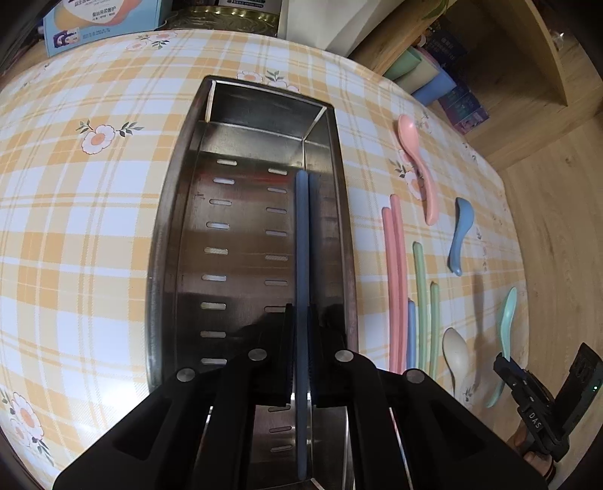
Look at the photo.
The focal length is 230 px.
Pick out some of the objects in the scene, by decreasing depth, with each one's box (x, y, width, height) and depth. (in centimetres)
1. blue spoon: [448, 197, 26, 79], 24.9 cm
2. pink spoon: [397, 114, 42, 112], 24.0 cm
3. pink chopstick: [390, 194, 18, 180], 20.4 cm
4. green chopstick: [413, 242, 14, 129], 20.1 cm
5. green chopstick: [429, 282, 11, 98], 19.5 cm
6. pink chopstick: [382, 207, 18, 165], 18.7 cm
7. beige spoon: [442, 328, 27, 72], 18.7 cm
8. metal cutlery tray: [146, 77, 212, 412], 15.0 cm

